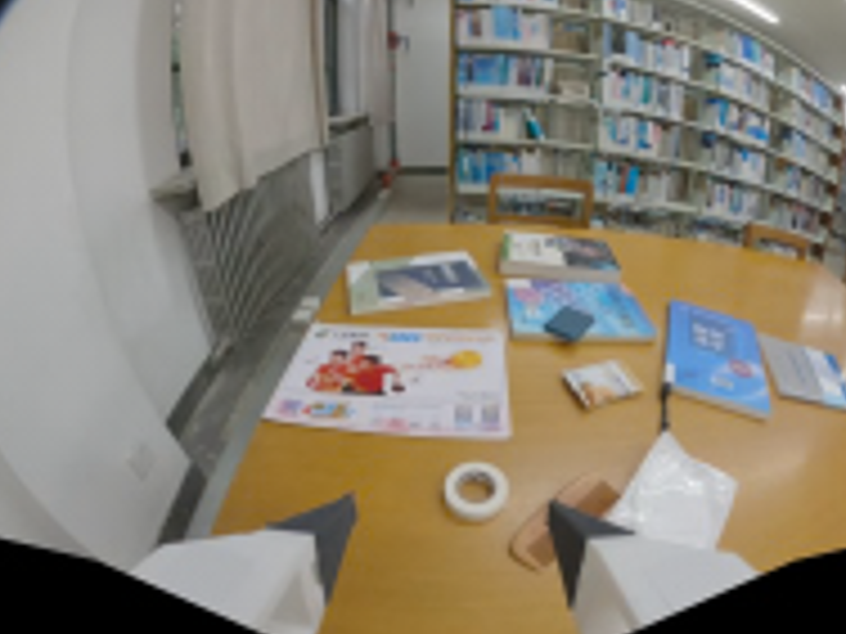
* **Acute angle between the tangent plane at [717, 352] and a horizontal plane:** 0°
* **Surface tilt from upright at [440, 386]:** 89°
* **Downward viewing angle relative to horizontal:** 33°
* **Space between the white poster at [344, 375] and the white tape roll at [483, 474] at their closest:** 6 cm
